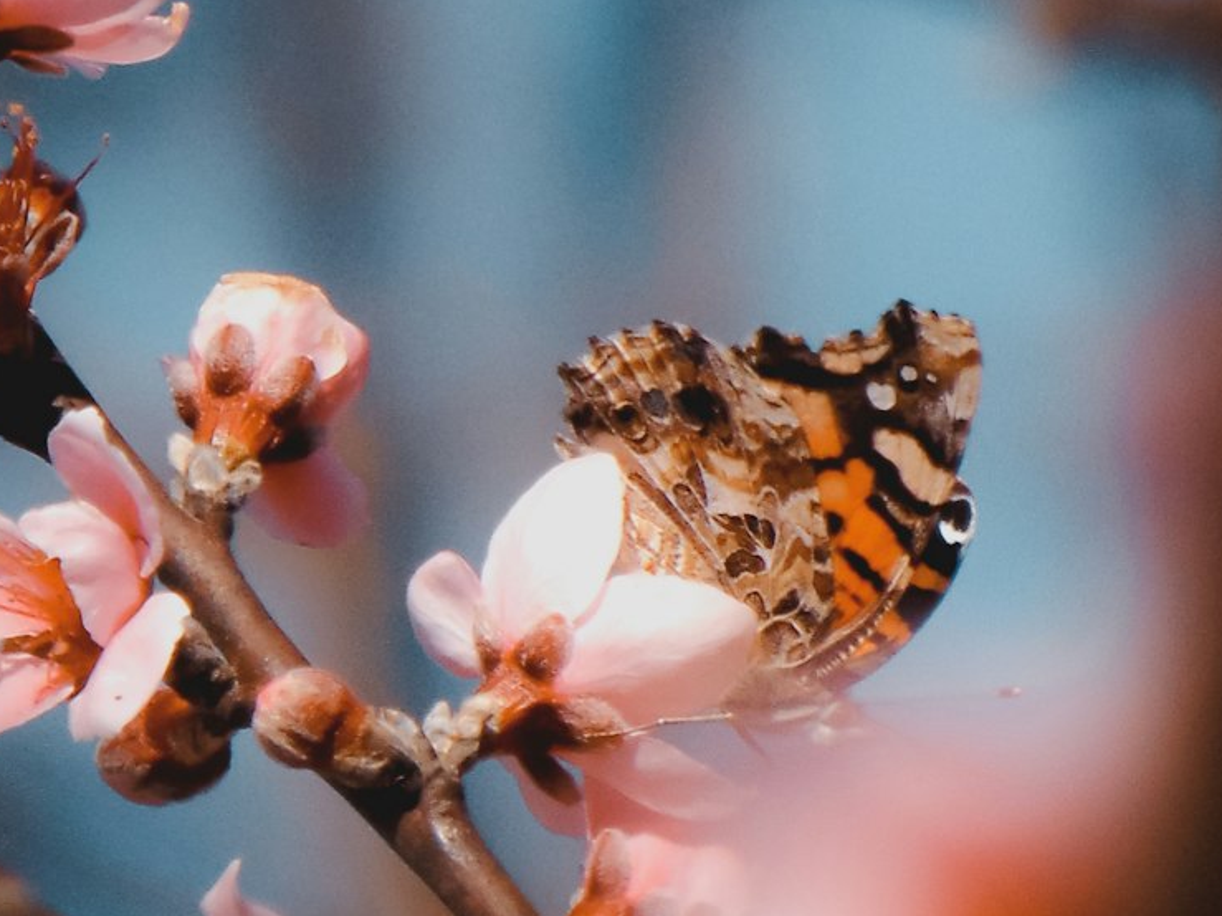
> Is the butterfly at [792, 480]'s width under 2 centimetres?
Nope.
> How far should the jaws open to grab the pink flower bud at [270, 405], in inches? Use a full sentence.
Side to side, the width of the pink flower bud at [270, 405] is about 0.5 inches.
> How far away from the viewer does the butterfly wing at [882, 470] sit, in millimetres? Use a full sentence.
The range from the camera to the butterfly wing at [882, 470] is 232 millimetres.
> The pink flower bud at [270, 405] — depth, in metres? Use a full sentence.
Relative to the camera, the pink flower bud at [270, 405] sits at a depth of 0.208 metres.
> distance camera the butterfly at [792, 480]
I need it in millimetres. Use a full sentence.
From the lens, the butterfly at [792, 480] is about 235 millimetres away.
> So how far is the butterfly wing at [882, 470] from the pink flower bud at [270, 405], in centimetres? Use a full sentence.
The vector from the butterfly wing at [882, 470] to the pink flower bud at [270, 405] has a length of 4.8 centimetres.
